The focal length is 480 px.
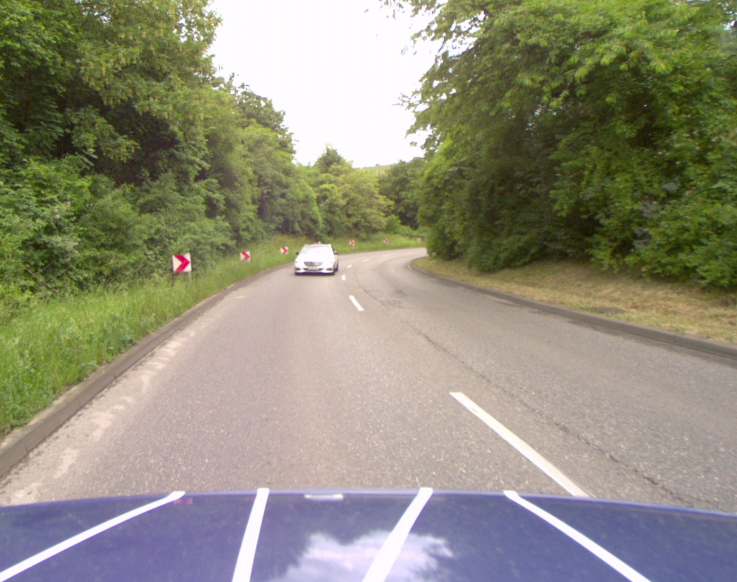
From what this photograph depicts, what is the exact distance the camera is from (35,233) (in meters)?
7.80

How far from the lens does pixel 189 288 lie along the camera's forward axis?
1105 cm

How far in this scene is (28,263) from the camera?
8.11 meters

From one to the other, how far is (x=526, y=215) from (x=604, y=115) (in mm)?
5905

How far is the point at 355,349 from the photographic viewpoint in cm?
764

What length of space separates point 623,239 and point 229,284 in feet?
34.8

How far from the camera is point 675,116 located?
10.1 m

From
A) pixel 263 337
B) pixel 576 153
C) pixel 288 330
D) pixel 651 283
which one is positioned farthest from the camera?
pixel 576 153

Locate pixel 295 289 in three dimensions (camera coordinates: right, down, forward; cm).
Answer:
(-263, -4, 1649)

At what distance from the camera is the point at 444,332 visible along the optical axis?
921 cm

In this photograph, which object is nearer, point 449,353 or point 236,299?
point 449,353

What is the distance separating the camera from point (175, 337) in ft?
26.7

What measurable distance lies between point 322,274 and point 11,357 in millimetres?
19613

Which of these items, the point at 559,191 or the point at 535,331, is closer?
the point at 535,331

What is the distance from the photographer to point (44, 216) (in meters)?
8.24

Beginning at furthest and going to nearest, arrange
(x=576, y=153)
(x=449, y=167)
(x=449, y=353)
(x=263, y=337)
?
(x=449, y=167), (x=576, y=153), (x=263, y=337), (x=449, y=353)

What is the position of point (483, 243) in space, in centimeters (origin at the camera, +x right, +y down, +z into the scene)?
(417, -191, 2008)

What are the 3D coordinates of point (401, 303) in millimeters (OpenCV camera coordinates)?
(674, 313, 12851)

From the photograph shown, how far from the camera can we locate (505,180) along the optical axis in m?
18.3

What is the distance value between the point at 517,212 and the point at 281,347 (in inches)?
502

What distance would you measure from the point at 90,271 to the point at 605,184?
38.0 feet

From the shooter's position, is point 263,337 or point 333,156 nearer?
point 263,337

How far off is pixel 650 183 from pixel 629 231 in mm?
1109
